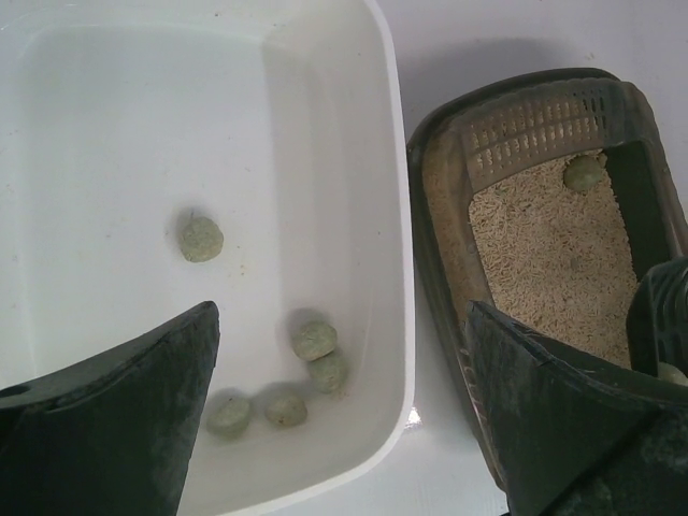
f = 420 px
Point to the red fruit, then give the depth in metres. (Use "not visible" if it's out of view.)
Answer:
not visible
right of the claw: the white tray at x=392, y=215? Return a boolean. (Use "not visible" if it's out of view.)
Answer:
True
